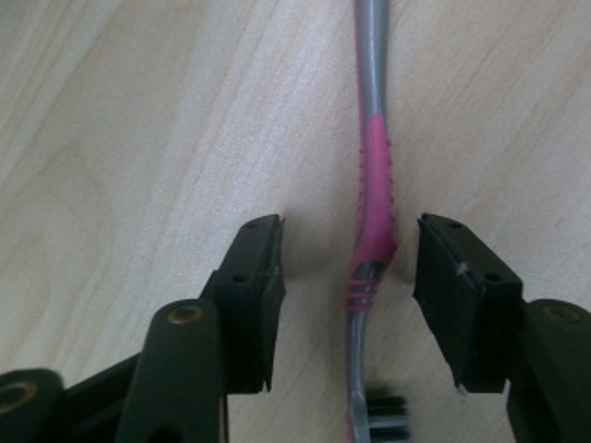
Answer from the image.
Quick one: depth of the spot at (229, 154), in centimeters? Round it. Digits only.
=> 11
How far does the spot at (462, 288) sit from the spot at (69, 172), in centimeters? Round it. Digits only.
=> 11
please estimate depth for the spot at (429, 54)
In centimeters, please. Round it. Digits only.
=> 11
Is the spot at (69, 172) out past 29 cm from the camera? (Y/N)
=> N
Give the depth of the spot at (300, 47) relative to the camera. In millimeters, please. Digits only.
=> 110
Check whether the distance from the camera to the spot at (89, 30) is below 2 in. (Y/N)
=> N
